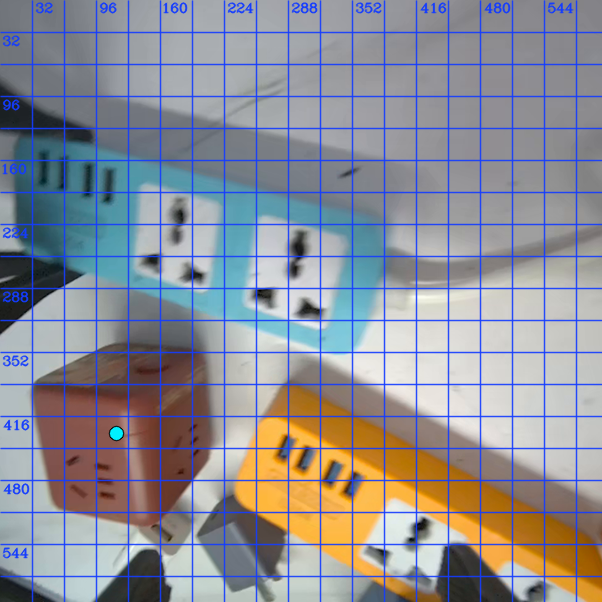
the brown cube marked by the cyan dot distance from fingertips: 100 mm
